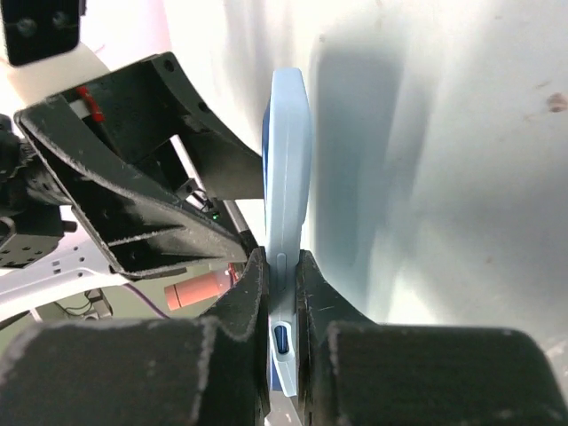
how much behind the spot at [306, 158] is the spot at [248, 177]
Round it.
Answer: 13 cm
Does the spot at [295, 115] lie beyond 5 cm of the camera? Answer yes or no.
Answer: yes
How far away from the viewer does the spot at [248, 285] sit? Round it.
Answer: 10 cm
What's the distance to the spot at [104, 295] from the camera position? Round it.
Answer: 90 cm
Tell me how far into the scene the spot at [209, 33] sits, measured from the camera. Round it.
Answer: 33 cm
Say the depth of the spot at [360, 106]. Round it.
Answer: 14 cm
